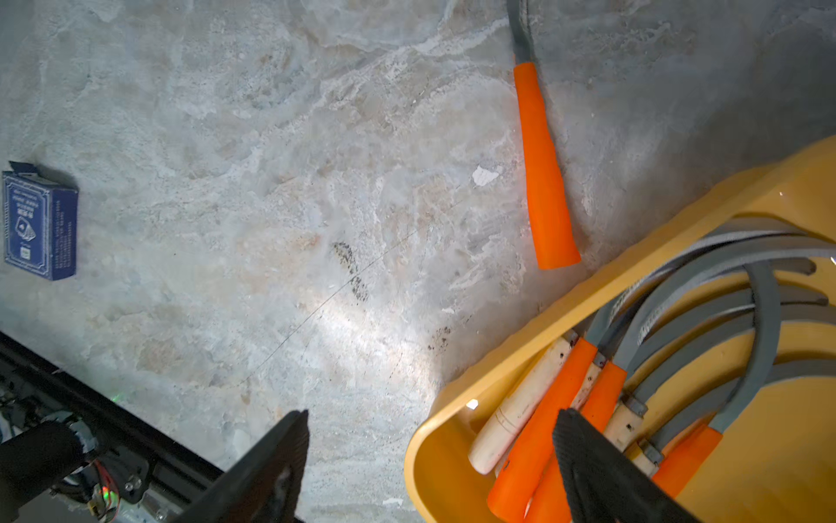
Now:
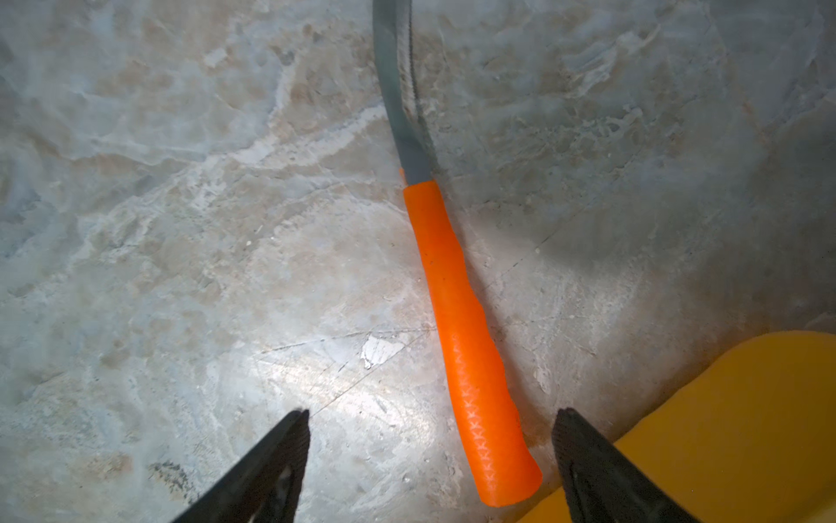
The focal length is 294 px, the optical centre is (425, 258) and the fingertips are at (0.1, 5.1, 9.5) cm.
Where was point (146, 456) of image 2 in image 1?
[331, 237]
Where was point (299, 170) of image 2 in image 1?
[451, 57]
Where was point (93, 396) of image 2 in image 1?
[308, 194]
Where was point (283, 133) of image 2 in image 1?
[445, 34]
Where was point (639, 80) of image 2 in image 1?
[670, 4]
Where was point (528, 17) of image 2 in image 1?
out of view
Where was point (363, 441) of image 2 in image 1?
[464, 239]
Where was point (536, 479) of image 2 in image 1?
[577, 258]
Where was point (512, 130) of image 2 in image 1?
[584, 35]
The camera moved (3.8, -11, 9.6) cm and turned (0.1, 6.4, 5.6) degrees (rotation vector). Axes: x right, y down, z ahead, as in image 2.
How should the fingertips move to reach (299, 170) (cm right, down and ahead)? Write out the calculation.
Same point in image 1: (451, 57)
Lens distortion: small, but non-square pixels can throw off triangulation
Depth by eye: about 13.6 cm
Right of the camera: about -5.9 cm
Down from the camera: about -3.8 cm
Offset = (right, down, depth) - fingertips = (-5.9, -3.8, 13.6) - (0.1, 5.1, 9.5) = (-6.0, -8.9, 4.1) cm
Between the fingers? no
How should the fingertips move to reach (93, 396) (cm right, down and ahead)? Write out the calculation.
Same point in image 1: (308, 194)
Lens distortion: small, but non-square pixels can throw off triangulation
Depth by eye: about 15.6 cm
Right of the camera: about -17.7 cm
Down from the camera: about 6.8 cm
Offset = (right, down, depth) - fingertips = (-17.7, 6.8, 15.6) - (0.1, 5.1, 9.5) = (-17.8, 1.7, 6.1) cm
Between the fingers? no
